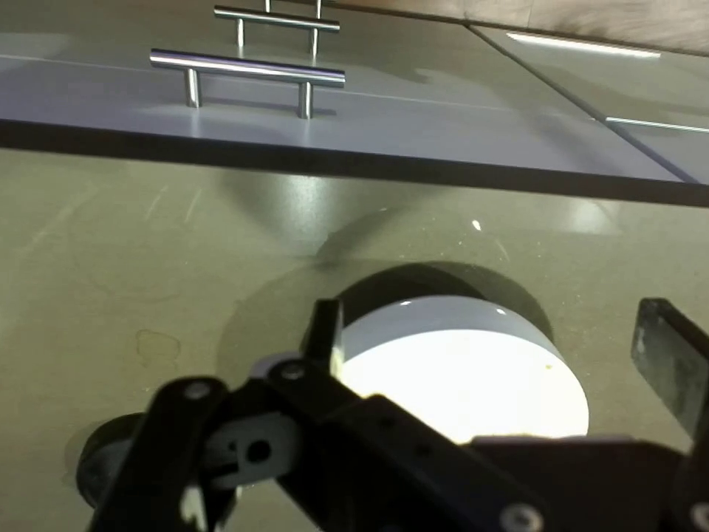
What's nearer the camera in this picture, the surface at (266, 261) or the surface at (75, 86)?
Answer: the surface at (266, 261)
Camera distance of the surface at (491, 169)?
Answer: about 31.1 cm
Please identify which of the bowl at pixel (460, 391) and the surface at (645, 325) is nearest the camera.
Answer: the surface at (645, 325)
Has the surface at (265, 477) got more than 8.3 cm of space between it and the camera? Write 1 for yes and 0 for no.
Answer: 1
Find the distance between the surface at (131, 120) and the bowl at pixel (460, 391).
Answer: about 24.8 cm
